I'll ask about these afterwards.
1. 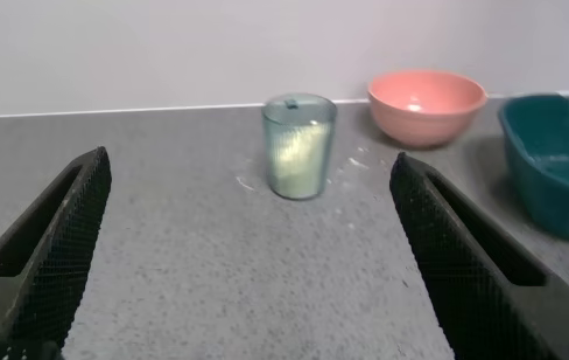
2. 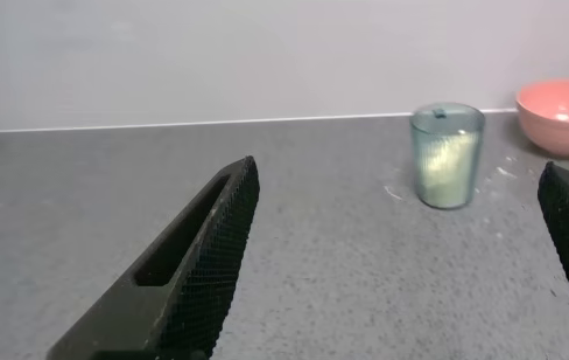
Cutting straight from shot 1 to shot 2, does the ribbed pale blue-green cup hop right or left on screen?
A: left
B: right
B
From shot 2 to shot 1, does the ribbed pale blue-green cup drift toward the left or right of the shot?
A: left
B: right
A
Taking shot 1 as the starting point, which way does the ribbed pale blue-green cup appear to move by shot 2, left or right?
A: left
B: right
B
